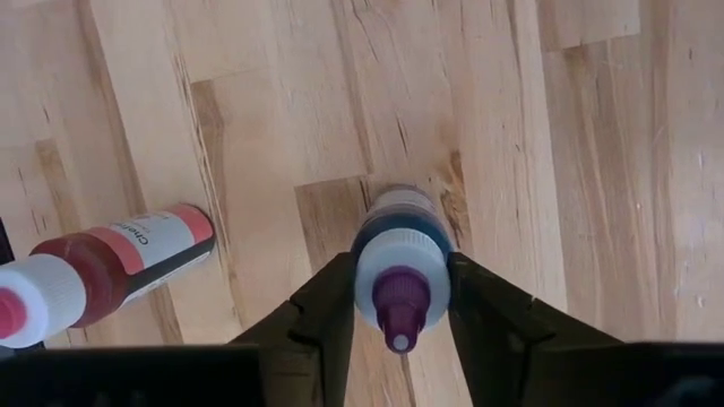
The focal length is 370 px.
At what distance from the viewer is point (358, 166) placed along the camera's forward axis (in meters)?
0.190

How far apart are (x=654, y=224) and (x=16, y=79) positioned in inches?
13.46

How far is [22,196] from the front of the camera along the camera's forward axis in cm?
21.3

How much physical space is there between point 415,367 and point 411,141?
12.5 centimetres

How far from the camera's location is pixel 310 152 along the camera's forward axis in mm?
191

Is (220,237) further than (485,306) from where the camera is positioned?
Yes

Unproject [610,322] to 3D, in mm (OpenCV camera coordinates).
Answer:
(124, 60, 185)

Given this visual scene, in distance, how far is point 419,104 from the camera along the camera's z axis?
182 mm

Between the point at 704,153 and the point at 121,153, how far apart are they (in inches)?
11.59

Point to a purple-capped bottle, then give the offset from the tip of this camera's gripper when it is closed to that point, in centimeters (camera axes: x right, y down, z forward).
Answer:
(396, 271), offset (-0.3, -0.2, -1.8)

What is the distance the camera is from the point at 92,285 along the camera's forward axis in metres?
0.126

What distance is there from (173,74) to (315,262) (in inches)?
4.92

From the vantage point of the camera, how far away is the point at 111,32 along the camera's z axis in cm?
19.1

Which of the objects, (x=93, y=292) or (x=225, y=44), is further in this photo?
(x=225, y=44)

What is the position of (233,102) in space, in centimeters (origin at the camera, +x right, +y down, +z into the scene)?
(-7.0, -5.4, 19.1)

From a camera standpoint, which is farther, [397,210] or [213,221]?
[213,221]

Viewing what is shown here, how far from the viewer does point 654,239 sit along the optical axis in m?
0.175

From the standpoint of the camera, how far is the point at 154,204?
205mm
